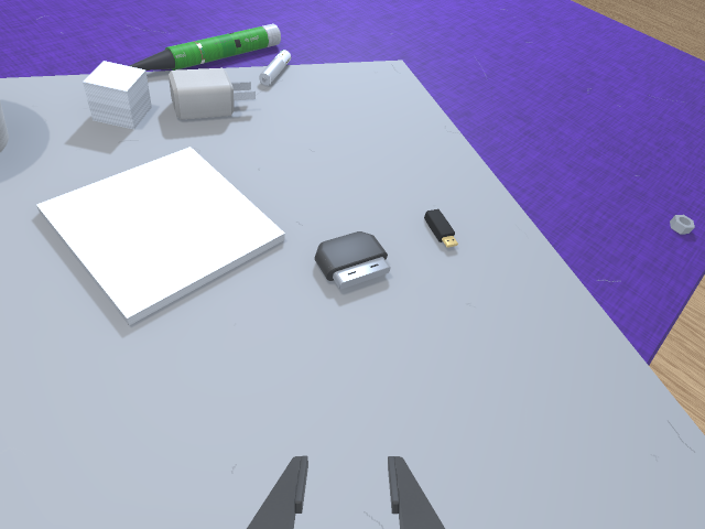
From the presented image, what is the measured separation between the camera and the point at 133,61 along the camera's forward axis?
402 mm

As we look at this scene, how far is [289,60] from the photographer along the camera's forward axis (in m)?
0.428

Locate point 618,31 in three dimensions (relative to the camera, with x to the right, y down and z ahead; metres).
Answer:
(0.312, -0.273, 0.599)

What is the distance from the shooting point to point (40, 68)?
14.82 inches

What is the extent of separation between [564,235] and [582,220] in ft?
0.080

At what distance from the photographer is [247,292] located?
0.272m

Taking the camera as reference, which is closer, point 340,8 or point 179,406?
point 179,406

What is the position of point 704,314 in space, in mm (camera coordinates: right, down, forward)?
(1020, 145, 1481)

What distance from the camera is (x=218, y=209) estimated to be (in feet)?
0.985

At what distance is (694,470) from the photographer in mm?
243

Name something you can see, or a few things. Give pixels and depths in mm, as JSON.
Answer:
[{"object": "tile", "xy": [159, 230], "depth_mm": 283}, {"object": "plug", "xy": [351, 259], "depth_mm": 284}, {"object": "charger", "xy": [206, 93], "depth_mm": 350}, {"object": "nut", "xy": [682, 224], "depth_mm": 359}, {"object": "block", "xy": [118, 95], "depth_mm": 328}, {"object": "battery", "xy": [274, 67], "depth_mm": 408}]

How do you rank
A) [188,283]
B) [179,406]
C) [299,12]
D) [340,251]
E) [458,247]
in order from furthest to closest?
[299,12], [458,247], [340,251], [188,283], [179,406]

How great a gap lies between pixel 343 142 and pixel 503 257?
0.142 m

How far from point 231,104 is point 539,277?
24.0 cm

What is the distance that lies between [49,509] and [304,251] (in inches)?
6.62

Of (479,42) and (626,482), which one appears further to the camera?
(479,42)

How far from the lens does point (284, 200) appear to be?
0.323 m

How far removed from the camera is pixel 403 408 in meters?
0.242
